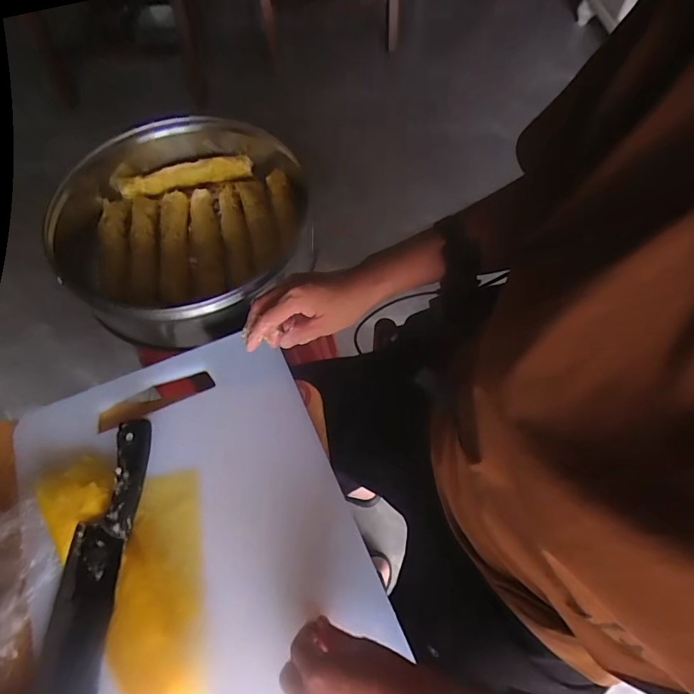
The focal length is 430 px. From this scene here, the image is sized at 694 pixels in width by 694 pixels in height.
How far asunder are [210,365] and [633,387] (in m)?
0.452

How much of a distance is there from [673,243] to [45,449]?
0.590m

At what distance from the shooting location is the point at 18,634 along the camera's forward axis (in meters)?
0.404

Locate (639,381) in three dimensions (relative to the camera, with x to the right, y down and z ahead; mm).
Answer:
(144, 17, 210)

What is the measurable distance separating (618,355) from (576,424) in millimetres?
42

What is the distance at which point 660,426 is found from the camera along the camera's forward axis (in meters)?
0.199

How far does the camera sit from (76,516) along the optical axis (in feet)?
1.469

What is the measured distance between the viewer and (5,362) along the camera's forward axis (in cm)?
134.5

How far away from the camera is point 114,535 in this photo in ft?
1.417

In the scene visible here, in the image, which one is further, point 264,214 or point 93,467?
point 264,214

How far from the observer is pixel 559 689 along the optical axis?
389mm

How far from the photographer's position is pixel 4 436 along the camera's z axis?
0.516 metres

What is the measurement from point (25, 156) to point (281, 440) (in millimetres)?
1845

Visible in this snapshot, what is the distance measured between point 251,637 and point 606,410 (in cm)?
37.5

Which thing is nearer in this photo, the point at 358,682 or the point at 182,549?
the point at 358,682

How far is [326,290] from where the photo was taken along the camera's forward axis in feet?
1.397

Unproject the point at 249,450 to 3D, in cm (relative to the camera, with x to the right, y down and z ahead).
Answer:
(-11.3, 12.0, 49.2)

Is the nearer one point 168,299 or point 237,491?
point 237,491

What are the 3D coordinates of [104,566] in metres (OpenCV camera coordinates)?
(-0.243, 0.219, 0.425)

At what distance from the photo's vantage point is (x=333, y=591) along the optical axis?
0.428 metres

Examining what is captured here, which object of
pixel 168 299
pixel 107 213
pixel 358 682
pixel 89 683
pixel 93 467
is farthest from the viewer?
pixel 107 213

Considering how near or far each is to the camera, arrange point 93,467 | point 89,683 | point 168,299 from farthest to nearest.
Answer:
point 168,299 → point 93,467 → point 89,683
